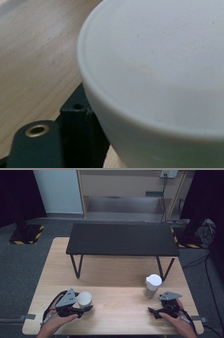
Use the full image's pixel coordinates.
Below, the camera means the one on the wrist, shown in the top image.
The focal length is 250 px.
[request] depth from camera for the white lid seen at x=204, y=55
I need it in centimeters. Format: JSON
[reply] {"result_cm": 5.9}
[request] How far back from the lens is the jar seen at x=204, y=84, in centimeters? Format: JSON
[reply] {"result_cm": 5.4}
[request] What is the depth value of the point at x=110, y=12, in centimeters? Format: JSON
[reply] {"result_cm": 7.4}
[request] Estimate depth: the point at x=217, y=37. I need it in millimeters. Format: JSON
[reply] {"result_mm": 62}
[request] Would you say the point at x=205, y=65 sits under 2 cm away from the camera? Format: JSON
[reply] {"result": false}
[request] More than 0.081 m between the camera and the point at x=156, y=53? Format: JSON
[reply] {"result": false}
